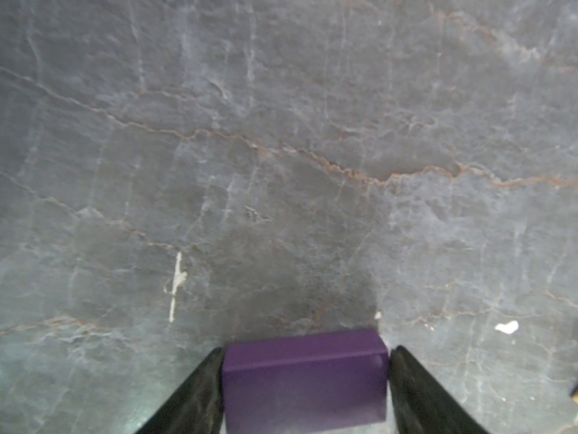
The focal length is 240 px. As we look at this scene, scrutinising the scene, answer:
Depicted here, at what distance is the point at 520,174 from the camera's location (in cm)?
9.4

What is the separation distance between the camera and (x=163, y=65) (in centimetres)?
8.3

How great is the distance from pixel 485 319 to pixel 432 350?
28mm

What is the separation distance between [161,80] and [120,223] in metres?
0.047

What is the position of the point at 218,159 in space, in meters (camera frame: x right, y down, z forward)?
(-0.024, -0.019, 0.088)

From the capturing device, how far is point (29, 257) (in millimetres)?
90

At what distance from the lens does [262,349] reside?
9.2cm

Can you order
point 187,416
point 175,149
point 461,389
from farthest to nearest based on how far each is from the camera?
point 461,389, point 175,149, point 187,416

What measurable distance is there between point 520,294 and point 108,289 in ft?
0.561

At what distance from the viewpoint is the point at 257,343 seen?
97 millimetres

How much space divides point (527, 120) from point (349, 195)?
0.258ft

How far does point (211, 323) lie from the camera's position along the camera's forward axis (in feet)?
0.317

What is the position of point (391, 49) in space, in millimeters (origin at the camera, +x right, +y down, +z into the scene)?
(37, -57, 85)

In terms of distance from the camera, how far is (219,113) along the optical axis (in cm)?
8.6

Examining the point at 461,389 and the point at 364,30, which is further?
the point at 461,389

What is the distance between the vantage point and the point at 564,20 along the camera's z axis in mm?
87

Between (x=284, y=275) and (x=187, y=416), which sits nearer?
(x=187, y=416)

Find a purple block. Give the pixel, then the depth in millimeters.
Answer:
(304, 379), 85 millimeters
